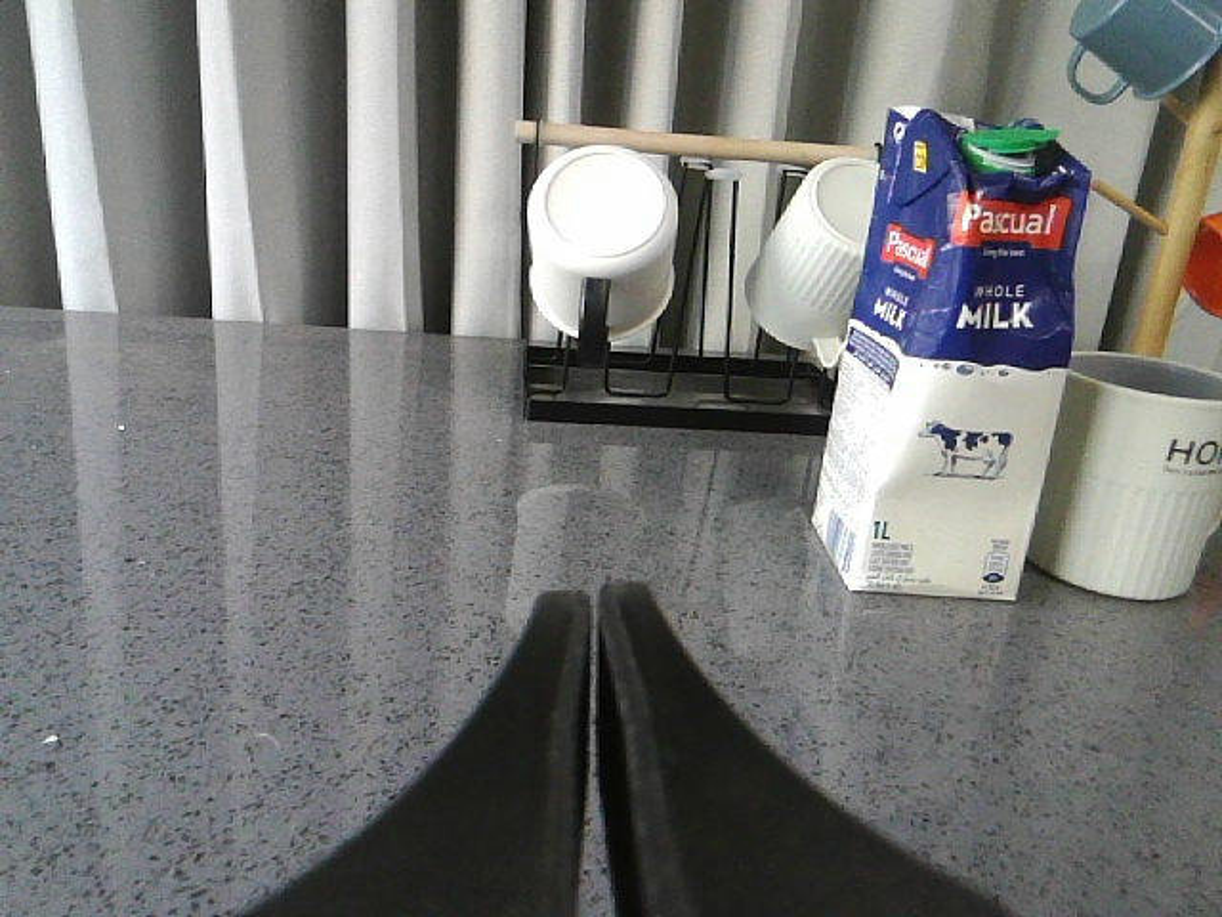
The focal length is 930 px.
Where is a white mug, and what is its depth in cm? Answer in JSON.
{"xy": [1131, 505], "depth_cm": 40.9}
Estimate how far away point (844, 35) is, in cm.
70.5
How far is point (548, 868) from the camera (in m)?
0.064
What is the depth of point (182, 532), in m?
0.423
